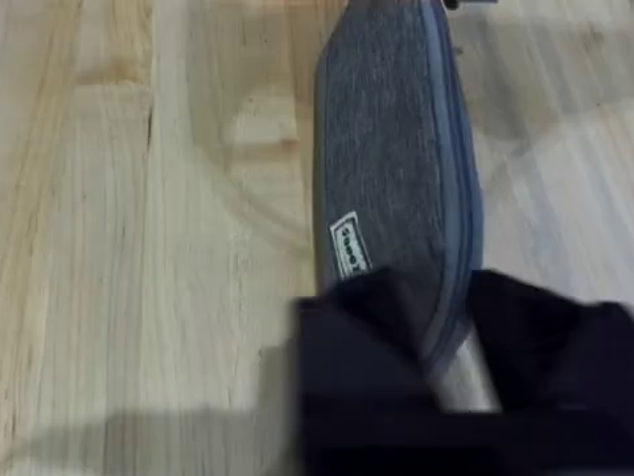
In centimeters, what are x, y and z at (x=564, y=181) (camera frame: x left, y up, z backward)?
(-16.4, 3.7, -32.0)

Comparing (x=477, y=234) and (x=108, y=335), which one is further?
(x=108, y=335)

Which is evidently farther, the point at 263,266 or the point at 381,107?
the point at 263,266

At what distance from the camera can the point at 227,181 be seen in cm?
28.7

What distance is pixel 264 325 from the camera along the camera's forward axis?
255 mm

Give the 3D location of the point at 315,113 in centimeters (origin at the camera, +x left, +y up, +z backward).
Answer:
(0.1, 8.0, -31.0)

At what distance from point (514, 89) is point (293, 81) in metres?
0.16

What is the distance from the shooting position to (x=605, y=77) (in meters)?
0.36

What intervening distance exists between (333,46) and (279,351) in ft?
0.61

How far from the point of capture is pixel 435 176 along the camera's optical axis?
0.663ft

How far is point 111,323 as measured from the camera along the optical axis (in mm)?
245

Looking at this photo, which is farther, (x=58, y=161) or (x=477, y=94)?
(x=477, y=94)

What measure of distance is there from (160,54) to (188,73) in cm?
2.3

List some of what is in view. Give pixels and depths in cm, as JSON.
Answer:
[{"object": "bag", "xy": [394, 158], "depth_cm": 21.9}]

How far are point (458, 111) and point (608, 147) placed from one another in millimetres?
189

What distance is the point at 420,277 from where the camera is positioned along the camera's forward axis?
0.21 meters

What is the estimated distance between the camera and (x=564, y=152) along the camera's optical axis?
12.97 inches

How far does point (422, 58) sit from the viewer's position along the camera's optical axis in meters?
0.23
